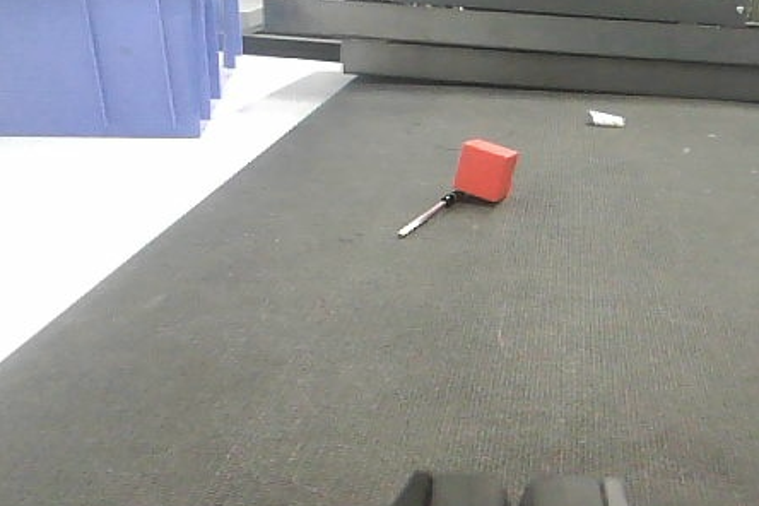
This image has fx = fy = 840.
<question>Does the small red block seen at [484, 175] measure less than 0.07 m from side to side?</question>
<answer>yes</answer>
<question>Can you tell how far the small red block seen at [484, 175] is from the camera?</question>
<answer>632 mm</answer>
